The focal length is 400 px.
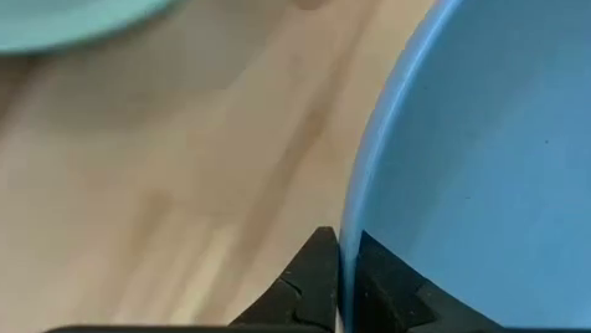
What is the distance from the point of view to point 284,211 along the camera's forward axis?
17.6cm

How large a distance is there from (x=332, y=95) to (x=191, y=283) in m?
0.100

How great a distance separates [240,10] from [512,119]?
10.7cm

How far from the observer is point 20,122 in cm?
13.4

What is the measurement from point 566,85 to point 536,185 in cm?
3.5

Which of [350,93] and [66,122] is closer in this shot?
[66,122]

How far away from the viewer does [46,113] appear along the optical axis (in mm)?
136

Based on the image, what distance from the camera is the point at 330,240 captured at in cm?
9.5

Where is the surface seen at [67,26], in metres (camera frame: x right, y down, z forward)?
(-0.072, -0.044, 0.129)

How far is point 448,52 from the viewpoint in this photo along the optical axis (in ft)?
0.338

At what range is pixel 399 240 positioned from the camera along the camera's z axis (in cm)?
11.5

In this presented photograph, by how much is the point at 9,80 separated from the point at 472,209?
15.4 centimetres

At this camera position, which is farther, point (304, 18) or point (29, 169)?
point (304, 18)

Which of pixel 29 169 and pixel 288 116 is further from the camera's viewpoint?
pixel 288 116

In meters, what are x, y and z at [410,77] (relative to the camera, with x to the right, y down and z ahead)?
(0.025, -0.019, 0.087)

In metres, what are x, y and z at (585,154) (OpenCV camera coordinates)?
(0.106, -0.004, 0.143)

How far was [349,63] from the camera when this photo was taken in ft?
0.599

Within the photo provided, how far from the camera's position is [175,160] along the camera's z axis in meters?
0.155

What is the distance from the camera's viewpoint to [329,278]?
7.4 centimetres

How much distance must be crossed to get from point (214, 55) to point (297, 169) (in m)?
0.058

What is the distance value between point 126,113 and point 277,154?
0.061 meters
